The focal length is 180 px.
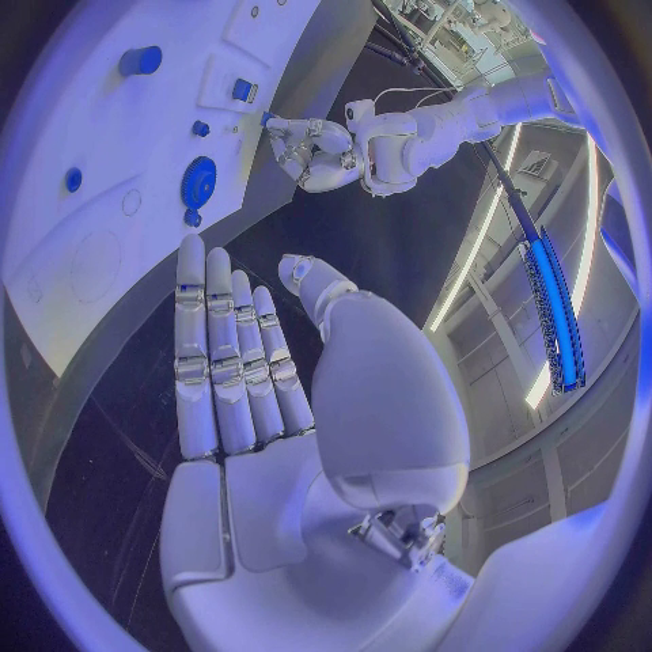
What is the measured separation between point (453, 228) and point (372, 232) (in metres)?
0.525

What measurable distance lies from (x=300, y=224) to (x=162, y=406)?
873 mm

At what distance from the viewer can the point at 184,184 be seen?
0.553 feet

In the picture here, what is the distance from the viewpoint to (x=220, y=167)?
0.736ft

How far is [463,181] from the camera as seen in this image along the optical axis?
0.740m

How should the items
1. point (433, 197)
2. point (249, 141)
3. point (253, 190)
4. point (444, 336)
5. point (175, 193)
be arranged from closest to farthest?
point (175, 193) → point (249, 141) → point (253, 190) → point (433, 197) → point (444, 336)

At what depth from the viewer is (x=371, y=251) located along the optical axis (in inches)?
35.93

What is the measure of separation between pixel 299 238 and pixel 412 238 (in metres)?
0.604

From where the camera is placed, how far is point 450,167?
0.714m

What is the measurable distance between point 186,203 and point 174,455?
2.268ft

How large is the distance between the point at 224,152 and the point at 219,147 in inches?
0.80

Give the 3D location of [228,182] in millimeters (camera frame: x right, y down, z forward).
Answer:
(-162, -206, 269)

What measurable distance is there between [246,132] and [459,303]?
3067 mm

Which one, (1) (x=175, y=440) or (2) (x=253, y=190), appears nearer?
(2) (x=253, y=190)

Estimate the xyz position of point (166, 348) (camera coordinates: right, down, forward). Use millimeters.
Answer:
(-619, 74, 593)

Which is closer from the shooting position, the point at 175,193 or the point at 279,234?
the point at 175,193

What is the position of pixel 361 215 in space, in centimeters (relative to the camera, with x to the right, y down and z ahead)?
(21.4, -43.7, 83.3)

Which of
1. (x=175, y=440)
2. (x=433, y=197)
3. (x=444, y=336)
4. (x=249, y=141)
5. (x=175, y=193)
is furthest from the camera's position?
(x=444, y=336)

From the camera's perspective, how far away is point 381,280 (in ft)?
3.211

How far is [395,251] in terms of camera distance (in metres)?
0.909

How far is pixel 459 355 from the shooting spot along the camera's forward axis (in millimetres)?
2353

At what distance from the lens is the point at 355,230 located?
34.06 inches

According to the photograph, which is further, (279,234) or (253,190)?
(279,234)
